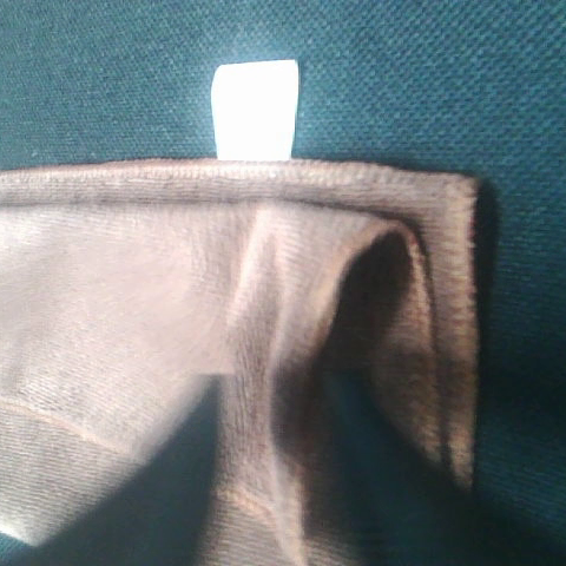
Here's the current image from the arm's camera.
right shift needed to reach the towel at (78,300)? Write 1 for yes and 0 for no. 0
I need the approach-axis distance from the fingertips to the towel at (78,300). Around 0.054 m.
